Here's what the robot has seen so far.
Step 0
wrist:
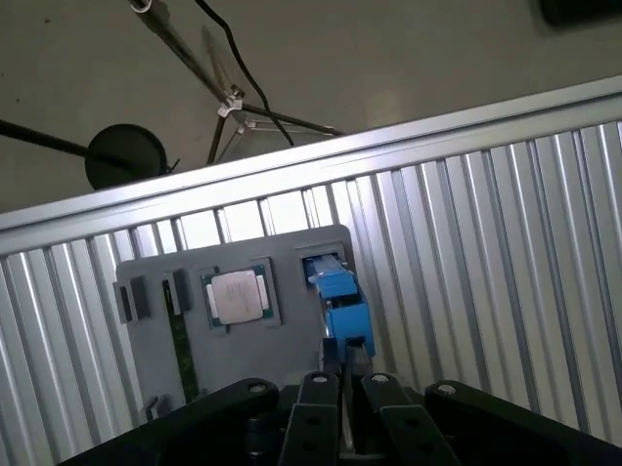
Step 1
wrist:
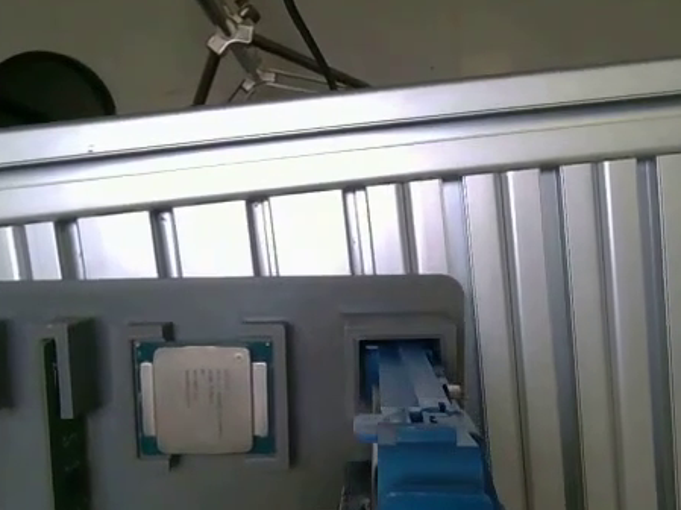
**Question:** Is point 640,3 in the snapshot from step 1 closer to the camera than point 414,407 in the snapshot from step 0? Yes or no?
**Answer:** no

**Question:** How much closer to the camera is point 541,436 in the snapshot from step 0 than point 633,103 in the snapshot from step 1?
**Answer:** 162 millimeters

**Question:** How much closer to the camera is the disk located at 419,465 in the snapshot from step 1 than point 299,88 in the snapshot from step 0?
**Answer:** 1049 millimeters

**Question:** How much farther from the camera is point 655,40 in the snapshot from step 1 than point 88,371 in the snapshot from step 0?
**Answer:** 705 millimeters

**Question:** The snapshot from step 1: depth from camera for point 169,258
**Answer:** 249 millimeters

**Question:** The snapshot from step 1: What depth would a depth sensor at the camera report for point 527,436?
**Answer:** 244 millimeters

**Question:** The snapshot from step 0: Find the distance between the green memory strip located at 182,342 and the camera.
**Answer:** 324 millimeters

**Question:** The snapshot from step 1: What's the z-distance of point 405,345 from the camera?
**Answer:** 200 millimeters

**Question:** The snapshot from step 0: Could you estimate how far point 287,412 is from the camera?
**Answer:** 99 millimeters

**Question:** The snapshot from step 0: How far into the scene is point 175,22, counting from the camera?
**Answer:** 1142 millimeters

